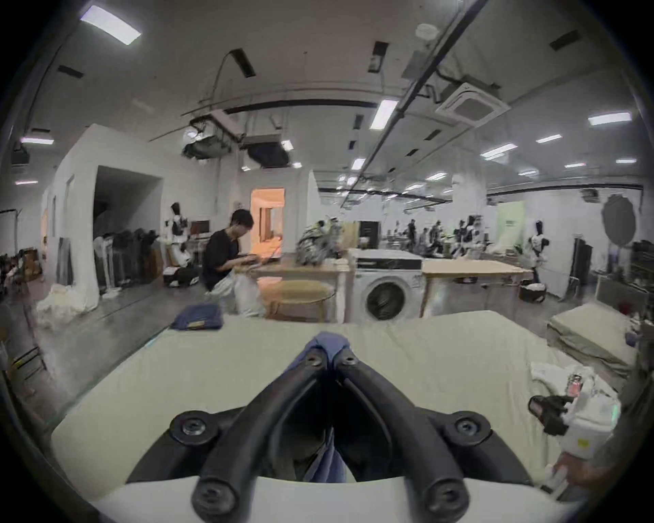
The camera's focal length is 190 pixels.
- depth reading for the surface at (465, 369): 0.55 m
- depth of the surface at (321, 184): 8.10 m
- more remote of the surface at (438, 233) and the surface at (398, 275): The surface at (438, 233)
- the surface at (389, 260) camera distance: 1.47 m
